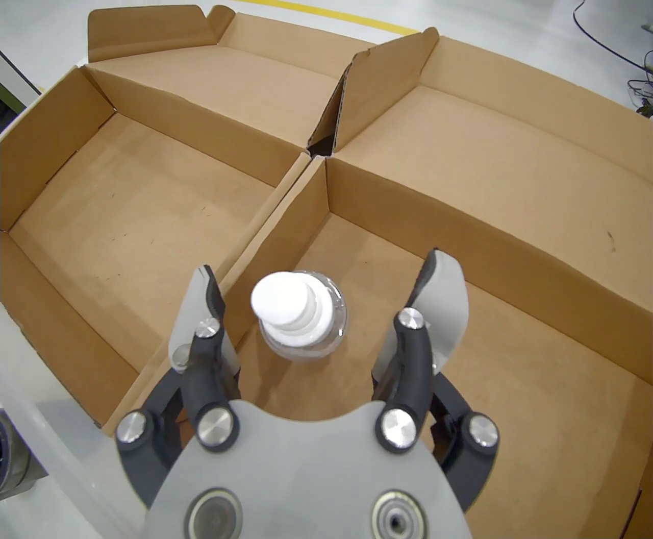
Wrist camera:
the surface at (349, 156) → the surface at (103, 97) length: 13.3 in.
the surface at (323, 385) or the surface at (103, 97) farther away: The surface at (103, 97).
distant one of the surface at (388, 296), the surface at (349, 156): The surface at (388, 296).
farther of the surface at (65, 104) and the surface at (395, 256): The surface at (65, 104).
